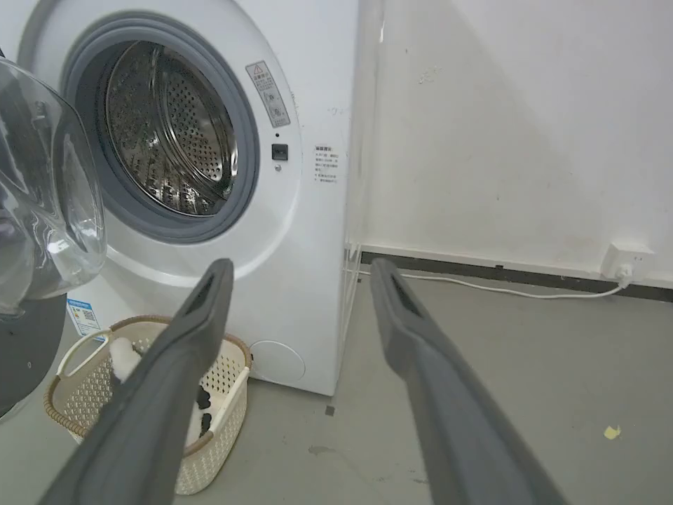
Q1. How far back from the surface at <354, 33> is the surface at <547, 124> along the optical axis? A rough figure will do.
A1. 49 cm.

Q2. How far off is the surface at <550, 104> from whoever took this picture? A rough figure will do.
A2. 83 cm.

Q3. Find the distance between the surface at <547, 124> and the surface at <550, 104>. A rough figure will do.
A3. 5 cm.

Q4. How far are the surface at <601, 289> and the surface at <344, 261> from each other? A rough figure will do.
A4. 88 cm.

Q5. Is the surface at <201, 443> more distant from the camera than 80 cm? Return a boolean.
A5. False

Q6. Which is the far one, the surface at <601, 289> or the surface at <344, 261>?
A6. The surface at <601, 289>.

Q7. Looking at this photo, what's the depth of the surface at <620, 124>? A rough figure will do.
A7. 83 cm.

